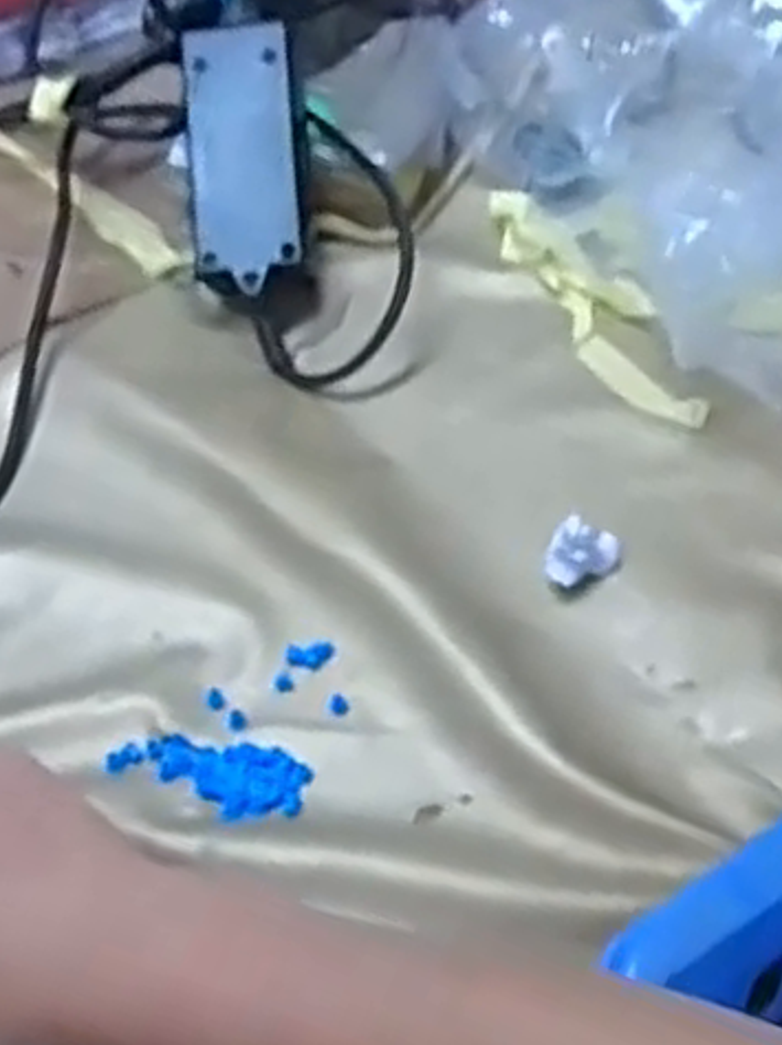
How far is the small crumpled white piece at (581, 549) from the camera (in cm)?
59.2
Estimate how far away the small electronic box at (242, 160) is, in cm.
67.2
